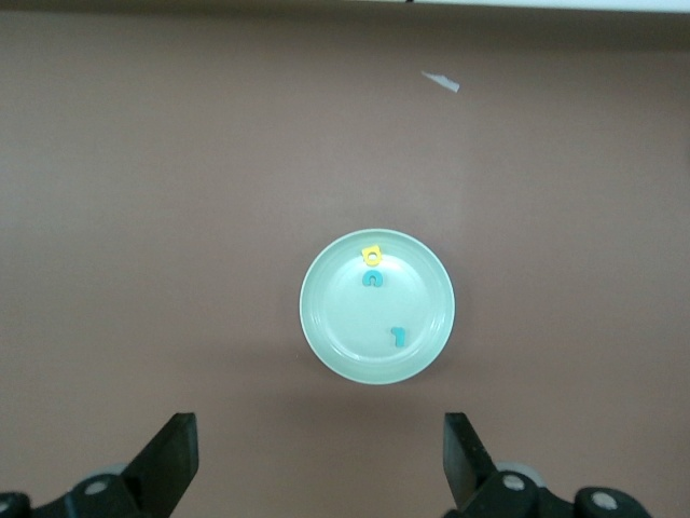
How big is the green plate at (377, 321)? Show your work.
Real size ≈ 19.7 cm
Edge pixels: (377, 229), (377, 383)
Apparent size = 383 - 229 = 154 px
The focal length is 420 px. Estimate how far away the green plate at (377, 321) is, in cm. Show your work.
Distance from the camera = focal length · real size / apparent size = 420 · 19.7 / 154 = 53.7 cm
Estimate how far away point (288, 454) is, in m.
0.560
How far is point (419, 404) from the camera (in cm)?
55.3
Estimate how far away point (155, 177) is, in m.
0.574
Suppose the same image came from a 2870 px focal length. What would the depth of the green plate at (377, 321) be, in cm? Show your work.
Distance from the camera = focal length · real size / apparent size = 2870 · 19.7 / 154 = 367.1 cm
